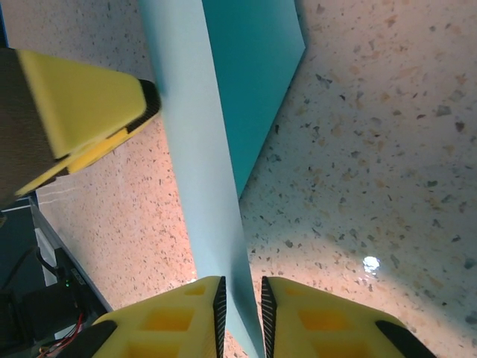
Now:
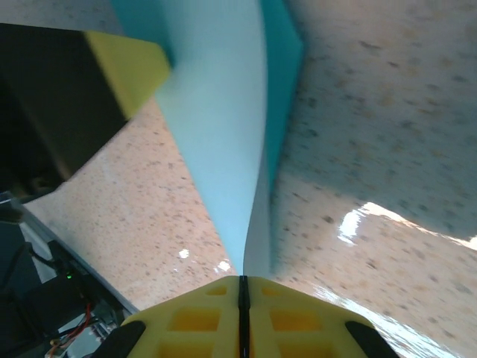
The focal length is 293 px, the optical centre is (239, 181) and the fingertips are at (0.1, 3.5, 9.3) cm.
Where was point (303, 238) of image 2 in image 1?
[268, 261]
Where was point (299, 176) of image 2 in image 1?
[266, 199]
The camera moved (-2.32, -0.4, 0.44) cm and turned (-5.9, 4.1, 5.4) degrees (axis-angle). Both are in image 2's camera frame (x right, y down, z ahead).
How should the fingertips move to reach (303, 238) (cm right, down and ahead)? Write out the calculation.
Match in image 1: (268, 261)
Lens distortion: small
With the camera's turn undone = (268, 261) rotated by (5.9, -4.1, -5.4) degrees = (252, 227)
Parallax in x = 252 − 303 = -51 px
Pixels from centre = 252 − 239 = 13 px
Depth = (focal length × move right − pixels from centre × move ahead) / parallax = (293 × (-2.32) − 13 × 0.44) / (-51) = (-679.76 − 5.72) / (-51) = -685.48 / (-51) = 13.4 cm
Right of the camera = (x − centre x) × depth / focal length = (303 − 239) × 13.4 / 293 = 2.9 cm
Down from the camera = (y − centre y) × depth / focal length = (238 − 181) × 13.4 / 293 = 2.6 cm
From the fingertips = (right, down, depth) − fingertips = (2.9, 2.6, 13.4) − (0.1, 3.5, 9.3) = (2.8, -0.9, 4.1) cm
Would the fingertips close on that exact spot? no
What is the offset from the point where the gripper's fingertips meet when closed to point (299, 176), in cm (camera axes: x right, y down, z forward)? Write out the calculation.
Match in image 1: (266, 199)
Lens distortion: small
With the camera's turn undone = (266, 199) rotated by (5.9, -4.1, -5.4) degrees = (245, 167)
Parallax in x = 245 − 299 = -54 px
Pixels from centre = 245 − 239 = 6 px
Depth = (focal length × move right − pixels from centre × move ahead) / parallax = (293 × (-2.32) − 6 × 0.44) / (-54) = (-679.76 − 2.64) / (-54) = -682.4 / (-54) = 12.6 cm
Right of the camera = (x − centre x) × depth / focal length = (299 − 239) × 12.6 / 293 = 2.6 cm
Down from the camera = (y − centre y) × depth / focal length = (176 − 181) × 12.6 / 293 = -0.2 cm
From the fingertips = (right, down, depth) − fingertips = (2.6, -0.2, 12.6) − (0.1, 3.5, 9.3) = (2.5, -3.7, 3.3) cm
Would the fingertips close on that exact spot? no
